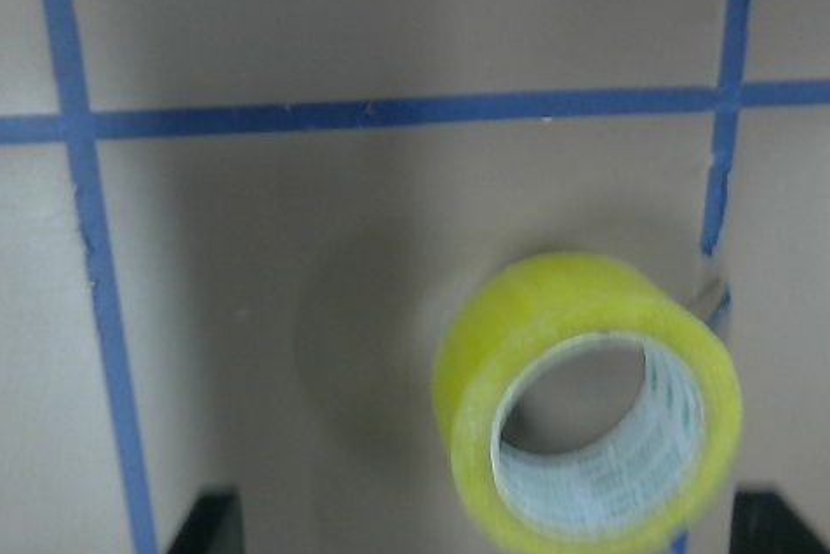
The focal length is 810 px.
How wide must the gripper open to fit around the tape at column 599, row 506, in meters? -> Just about 0.123 m.
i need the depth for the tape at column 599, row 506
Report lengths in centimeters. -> Looks like 32.6 cm.
